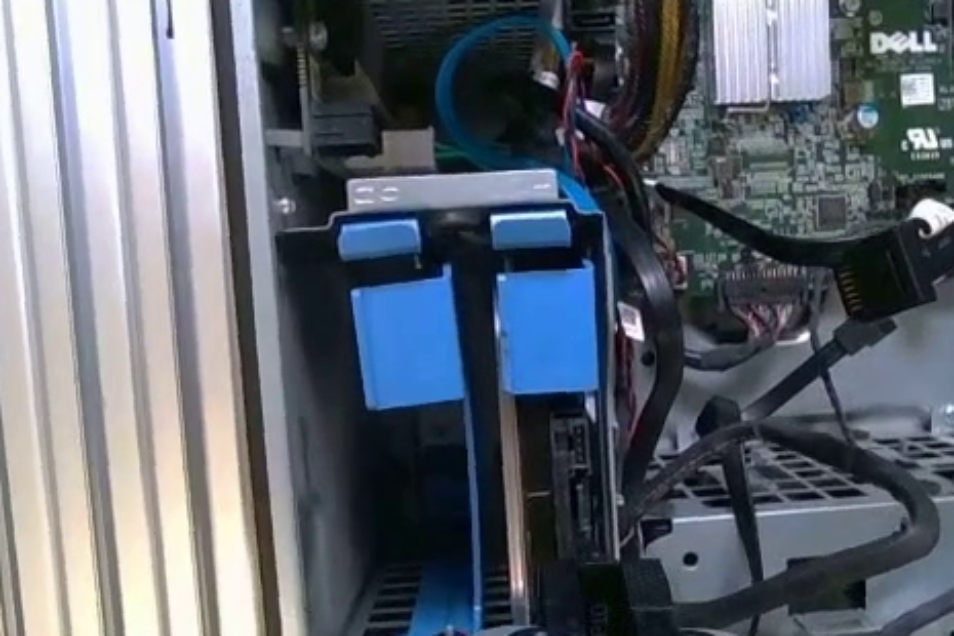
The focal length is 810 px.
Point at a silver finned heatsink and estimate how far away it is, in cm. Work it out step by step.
Pixel: (768, 25)
Edges: (713, 44), (830, 39)
Size in the image = √((830 - 713)² + (44 - 39)²) = 117 px
Real size ≈ 4.3 cm
Depth = focal length · real size / size in the image = 810 · 4.3 / 117 = 29.8 cm
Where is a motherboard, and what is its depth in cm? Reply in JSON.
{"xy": [918, 120], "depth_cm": 30.9}
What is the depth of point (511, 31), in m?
0.22
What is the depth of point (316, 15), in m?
0.18
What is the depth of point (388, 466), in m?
0.29
